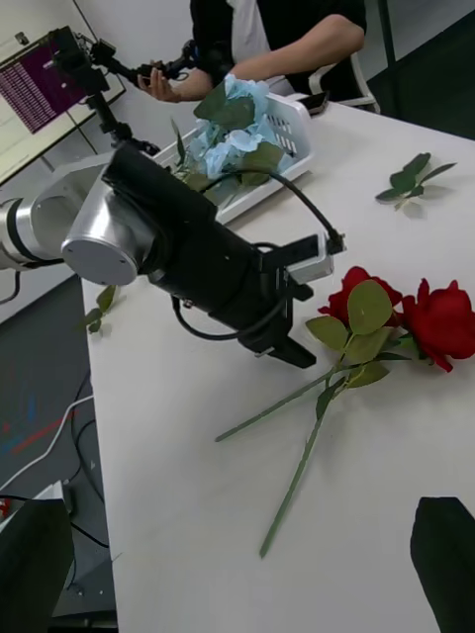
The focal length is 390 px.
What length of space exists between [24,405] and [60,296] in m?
0.851

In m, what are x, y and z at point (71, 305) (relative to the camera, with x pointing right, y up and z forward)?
(-1.035, 0.082, 2.500)

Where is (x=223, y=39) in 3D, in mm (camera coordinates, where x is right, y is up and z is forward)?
(-28, 831, 1145)

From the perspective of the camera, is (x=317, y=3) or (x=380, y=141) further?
(x=317, y=3)

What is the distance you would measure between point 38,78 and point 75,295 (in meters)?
1.232

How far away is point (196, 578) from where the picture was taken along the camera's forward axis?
1.240 feet

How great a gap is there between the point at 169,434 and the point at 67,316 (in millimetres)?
2140

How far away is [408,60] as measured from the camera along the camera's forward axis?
2.556m

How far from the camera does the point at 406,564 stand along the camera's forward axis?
31.3 centimetres

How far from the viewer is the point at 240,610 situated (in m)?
0.344

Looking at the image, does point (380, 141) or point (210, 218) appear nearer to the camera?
point (210, 218)

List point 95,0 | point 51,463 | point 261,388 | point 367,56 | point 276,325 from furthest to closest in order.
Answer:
1. point 367,56
2. point 95,0
3. point 51,463
4. point 261,388
5. point 276,325

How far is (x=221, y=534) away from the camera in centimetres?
39.4

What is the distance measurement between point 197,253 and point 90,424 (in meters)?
1.579

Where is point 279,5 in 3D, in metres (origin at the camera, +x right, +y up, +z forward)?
(0.127, 0.845, 1.038)

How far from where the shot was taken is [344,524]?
0.351 metres

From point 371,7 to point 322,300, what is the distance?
271.0 cm

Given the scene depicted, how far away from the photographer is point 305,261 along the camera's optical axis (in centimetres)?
36.4

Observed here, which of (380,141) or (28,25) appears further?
(28,25)

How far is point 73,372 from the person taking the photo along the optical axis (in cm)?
202.9

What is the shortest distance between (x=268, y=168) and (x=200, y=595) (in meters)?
0.641

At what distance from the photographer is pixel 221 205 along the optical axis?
805 millimetres

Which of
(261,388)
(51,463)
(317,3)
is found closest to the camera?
(261,388)
